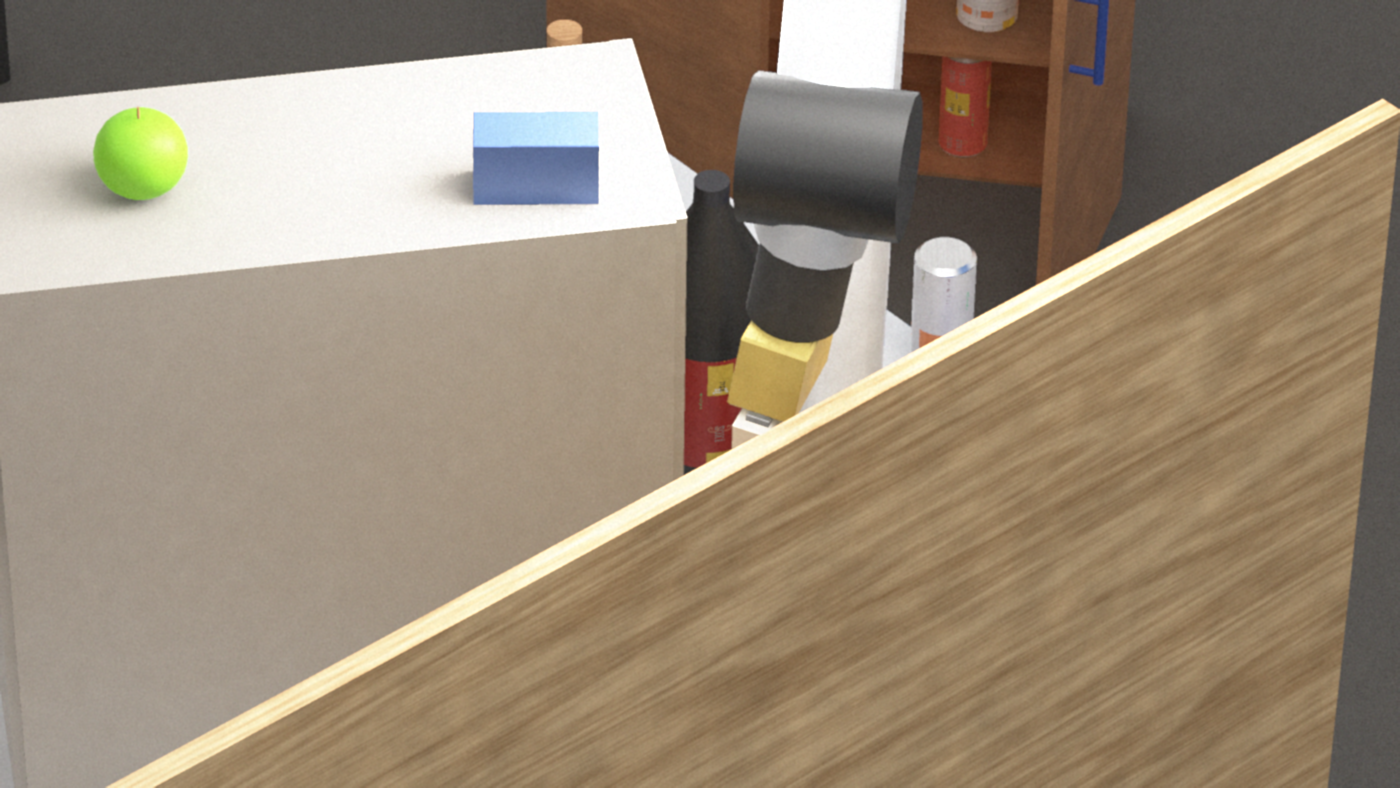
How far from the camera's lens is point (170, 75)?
6.46m

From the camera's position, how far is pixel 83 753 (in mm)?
4615

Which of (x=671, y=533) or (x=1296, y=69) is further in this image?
(x=1296, y=69)

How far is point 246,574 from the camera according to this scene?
453.0cm

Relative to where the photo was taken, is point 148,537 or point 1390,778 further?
point 1390,778

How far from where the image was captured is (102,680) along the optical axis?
4.57 metres

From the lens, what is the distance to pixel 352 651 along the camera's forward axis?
4601 mm

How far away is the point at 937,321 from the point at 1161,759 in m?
0.48

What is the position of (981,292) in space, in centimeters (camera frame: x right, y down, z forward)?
(29.7, -10.7, 618.0)

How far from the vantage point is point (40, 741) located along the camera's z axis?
4599 mm

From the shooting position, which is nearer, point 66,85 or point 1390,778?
point 1390,778

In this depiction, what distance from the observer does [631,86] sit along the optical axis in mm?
4524

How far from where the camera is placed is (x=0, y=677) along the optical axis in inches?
185.84

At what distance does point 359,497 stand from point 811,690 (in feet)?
1.30

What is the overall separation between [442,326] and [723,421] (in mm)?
542

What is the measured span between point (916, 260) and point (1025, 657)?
568 mm

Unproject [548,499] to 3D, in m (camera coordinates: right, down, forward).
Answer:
(-0.118, 0.082, 4.540)

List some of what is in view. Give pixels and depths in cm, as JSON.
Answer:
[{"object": "box", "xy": [536, 158], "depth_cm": 437.8}]
